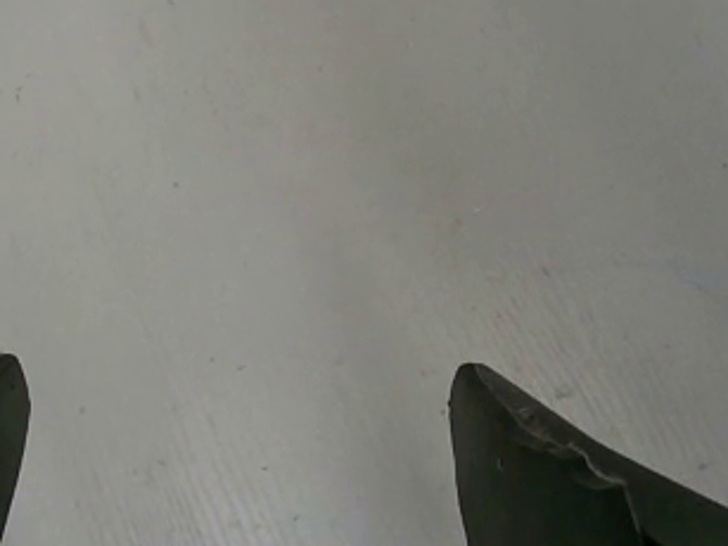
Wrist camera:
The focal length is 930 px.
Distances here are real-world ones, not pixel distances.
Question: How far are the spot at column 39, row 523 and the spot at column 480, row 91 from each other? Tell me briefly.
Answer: It's about 0.215 m.

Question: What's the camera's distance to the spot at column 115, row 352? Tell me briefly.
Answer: Roughly 0.322 m from the viewpoint.

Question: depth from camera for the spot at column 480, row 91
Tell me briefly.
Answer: About 0.330 m.

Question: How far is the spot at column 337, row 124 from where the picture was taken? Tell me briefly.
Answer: 0.332 m, roughly.

